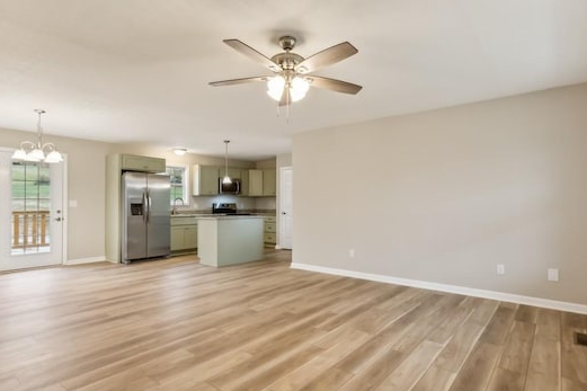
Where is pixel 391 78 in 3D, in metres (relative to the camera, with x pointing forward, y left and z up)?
(3.44, -1.00, 1.20)

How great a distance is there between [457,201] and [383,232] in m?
1.13

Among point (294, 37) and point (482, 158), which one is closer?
point (294, 37)

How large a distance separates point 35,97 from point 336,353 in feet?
14.4

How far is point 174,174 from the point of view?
8.49m

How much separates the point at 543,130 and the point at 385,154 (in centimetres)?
189

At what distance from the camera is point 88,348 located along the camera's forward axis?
8.64ft

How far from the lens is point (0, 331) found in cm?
297

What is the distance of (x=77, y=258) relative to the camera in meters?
6.41

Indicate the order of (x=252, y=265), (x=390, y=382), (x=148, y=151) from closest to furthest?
(x=390, y=382) < (x=252, y=265) < (x=148, y=151)

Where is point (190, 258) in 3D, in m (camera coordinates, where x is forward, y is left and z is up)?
(7.12, 2.21, -1.37)

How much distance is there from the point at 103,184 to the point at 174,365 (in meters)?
5.60

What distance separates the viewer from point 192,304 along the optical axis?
12.5 ft

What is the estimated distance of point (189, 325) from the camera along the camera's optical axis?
124 inches

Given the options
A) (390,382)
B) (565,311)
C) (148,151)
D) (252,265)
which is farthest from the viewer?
(148,151)

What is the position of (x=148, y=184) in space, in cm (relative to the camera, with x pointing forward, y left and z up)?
(694, 304, 23)

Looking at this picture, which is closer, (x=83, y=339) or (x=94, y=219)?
(x=83, y=339)

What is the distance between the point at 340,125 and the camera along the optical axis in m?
5.49

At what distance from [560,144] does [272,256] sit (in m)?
5.45

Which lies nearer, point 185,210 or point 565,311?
point 565,311

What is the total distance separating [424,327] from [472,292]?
1.46 m

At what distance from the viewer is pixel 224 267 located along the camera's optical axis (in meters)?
6.06

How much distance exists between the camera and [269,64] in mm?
2517
